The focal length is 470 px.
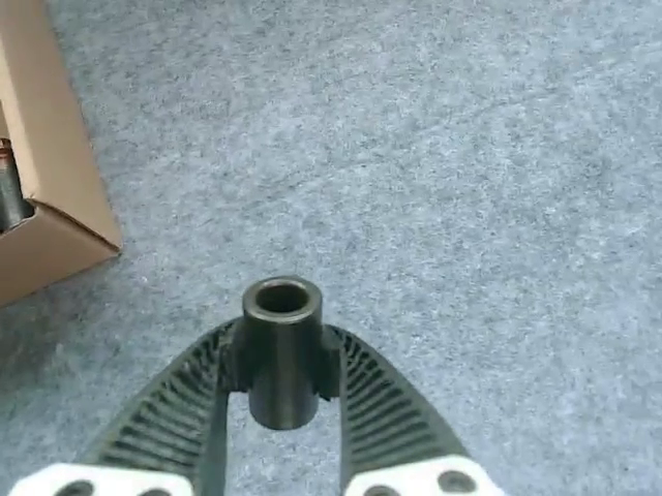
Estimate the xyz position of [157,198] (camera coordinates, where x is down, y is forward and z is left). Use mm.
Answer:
(-25, 238, 92)

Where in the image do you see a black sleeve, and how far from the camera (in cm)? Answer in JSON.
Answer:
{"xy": [281, 302], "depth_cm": 11.8}

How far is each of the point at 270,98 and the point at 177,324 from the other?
0.421ft

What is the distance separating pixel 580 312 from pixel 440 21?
6.85 inches

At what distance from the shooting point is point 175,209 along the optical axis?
23.6 centimetres

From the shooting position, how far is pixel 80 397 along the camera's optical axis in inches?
8.42

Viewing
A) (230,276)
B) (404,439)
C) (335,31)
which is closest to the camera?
(404,439)

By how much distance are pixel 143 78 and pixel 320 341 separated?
0.219 meters

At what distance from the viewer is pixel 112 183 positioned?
0.816ft

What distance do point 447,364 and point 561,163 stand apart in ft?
0.372

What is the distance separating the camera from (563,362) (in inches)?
7.81

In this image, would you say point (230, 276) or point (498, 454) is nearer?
point (498, 454)

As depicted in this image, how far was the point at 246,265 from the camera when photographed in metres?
0.225

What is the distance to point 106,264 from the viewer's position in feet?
0.760

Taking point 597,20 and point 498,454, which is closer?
point 498,454

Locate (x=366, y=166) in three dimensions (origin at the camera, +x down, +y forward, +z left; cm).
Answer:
(-4.1, 23.7, -1.4)

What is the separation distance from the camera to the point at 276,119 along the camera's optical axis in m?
0.250

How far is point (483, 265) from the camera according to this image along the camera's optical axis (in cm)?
21.5
